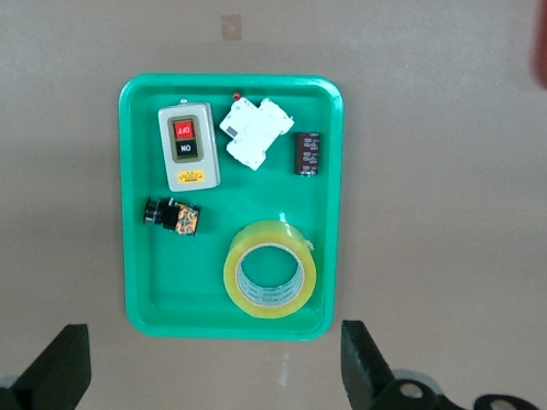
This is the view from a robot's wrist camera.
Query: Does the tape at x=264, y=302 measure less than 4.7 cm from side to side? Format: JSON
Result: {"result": false}
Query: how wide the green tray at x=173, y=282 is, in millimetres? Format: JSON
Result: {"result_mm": 262}
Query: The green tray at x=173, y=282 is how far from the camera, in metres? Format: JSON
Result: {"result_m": 0.567}
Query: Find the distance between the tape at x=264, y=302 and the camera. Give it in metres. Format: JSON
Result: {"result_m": 0.525}
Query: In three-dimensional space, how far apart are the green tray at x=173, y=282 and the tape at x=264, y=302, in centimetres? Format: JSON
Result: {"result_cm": 12.8}
